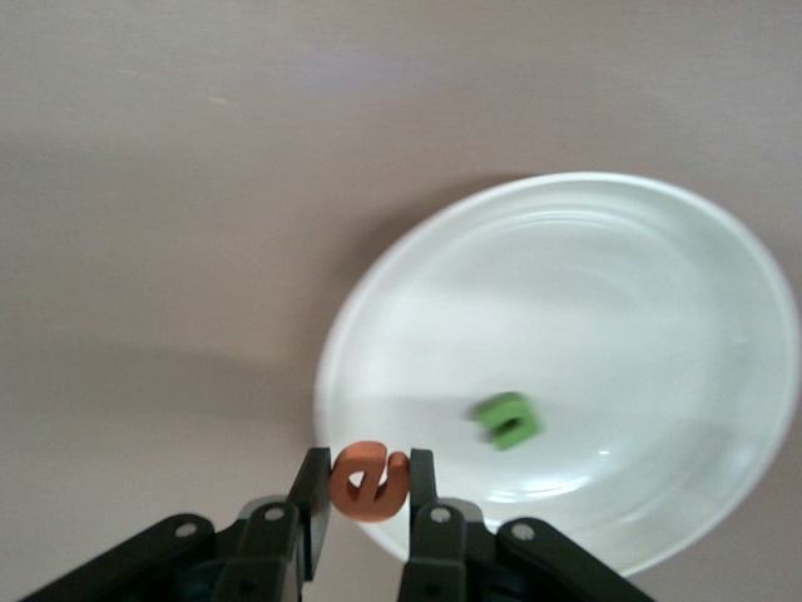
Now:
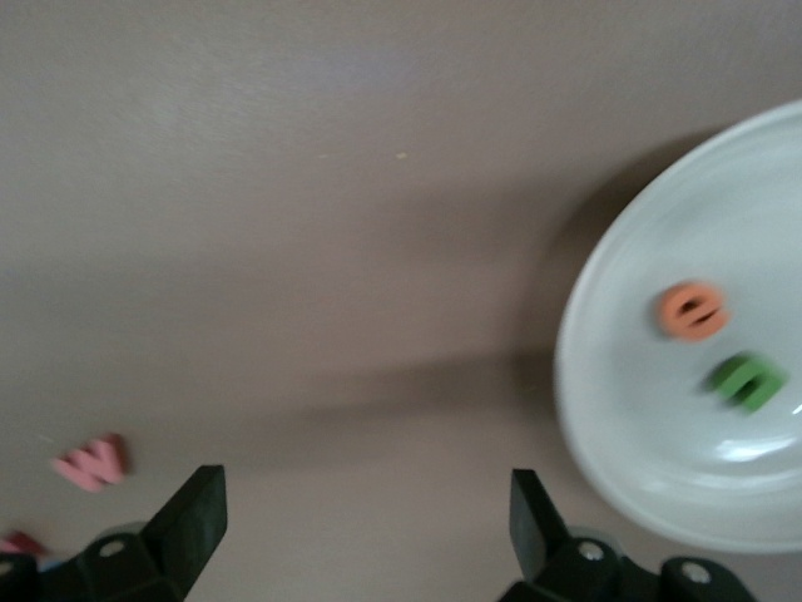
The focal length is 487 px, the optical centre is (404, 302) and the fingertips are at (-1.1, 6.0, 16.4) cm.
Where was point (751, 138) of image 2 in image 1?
[535, 194]
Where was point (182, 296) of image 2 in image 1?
out of view
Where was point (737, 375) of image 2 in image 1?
[500, 411]
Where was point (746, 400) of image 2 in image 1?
[502, 437]
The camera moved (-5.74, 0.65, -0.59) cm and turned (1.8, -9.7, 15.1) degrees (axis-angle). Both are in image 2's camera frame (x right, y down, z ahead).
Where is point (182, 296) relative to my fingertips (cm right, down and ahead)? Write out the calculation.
Match in image 1: out of view, so can't triangulate
Estimated depth ≈ 23.1 cm
Right of the camera = (x - centre x) * depth / focal length = (182 - 404) * 23.1 / 487 = -10.5 cm
Down from the camera = (y - centre y) * depth / focal length = (296 - 302) * 23.1 / 487 = -0.3 cm
Offset = (right, down, depth) - fingertips = (-10.5, -0.3, 23.1) - (-1.1, 6.0, 16.4) = (-9.4, -6.3, 6.7) cm
Between the fingers? no
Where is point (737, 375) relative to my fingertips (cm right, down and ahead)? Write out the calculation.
Match in image 1: (500, 411)
Lens distortion: small
Without the rotation = (500, 411) rotated by (-1.8, 9.7, -15.1) degrees = (619, 392)
Parallax in x = 619 - 737 = -118 px
Pixels from centre = 619 - 404 = 215 px
Depth = (focal length * move right - pixels from centre * move ahead) / parallax = (487 * (-5.74) - 215 * (-0.59)) / (-118) = (-2795.38 - (-126.85)) / (-118) = -2668.53 / (-118) = 22.6 cm
Right of the camera ≈ 15.7 cm
Down from the camera ≈ 3.4 cm
Offset = (right, down, depth) - fingertips = (15.7, 3.4, 22.6) - (-1.1, 6.0, 16.4) = (16.8, -2.6, 6.2) cm
Between the fingers? no
